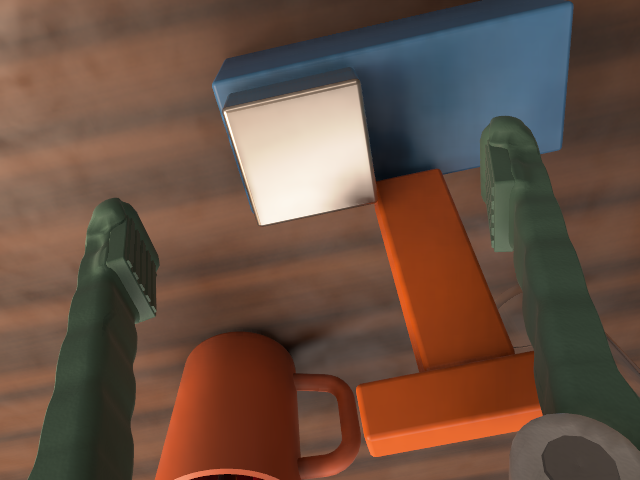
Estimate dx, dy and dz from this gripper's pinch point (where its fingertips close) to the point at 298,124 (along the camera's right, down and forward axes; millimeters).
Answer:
(-4, -25, -8)

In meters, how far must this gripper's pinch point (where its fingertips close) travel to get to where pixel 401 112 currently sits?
0.05

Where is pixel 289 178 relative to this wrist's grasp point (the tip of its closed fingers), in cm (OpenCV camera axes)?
(-0.8, -0.7, 0.3)

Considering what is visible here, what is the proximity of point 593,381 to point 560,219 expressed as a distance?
4.9cm

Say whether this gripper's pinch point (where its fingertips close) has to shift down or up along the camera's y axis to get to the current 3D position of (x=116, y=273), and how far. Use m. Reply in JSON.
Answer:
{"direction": "down", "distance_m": 0.027}

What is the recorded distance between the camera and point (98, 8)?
0.21 meters

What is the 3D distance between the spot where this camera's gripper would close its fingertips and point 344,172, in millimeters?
17

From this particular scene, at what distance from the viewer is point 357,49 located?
7.00 inches

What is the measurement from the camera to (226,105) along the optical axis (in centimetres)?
16.6

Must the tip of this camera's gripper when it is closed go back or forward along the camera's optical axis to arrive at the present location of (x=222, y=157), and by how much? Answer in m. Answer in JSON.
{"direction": "forward", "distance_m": 0.070}

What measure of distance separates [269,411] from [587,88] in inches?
9.43

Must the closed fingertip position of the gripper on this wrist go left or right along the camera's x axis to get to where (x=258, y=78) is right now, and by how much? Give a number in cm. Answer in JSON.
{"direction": "left", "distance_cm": 2.0}

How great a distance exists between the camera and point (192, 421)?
0.820ft

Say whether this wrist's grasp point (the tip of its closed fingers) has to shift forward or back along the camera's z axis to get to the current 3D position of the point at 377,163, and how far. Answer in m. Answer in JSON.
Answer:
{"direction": "forward", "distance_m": 0.026}

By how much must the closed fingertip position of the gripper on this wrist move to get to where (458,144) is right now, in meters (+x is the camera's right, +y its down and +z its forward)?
(0.063, -0.024, 0.024)

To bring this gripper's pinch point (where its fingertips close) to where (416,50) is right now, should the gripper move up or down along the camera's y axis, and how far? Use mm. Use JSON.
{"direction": "up", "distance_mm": 56}

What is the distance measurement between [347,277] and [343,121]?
14.1 cm

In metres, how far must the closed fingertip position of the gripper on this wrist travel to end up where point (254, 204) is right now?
0.02

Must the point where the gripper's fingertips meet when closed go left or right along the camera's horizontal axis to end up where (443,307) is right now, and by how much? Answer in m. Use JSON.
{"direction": "right", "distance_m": 0.047}

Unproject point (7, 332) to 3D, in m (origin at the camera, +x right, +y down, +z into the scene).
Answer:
(-0.198, 0.059, 0.297)
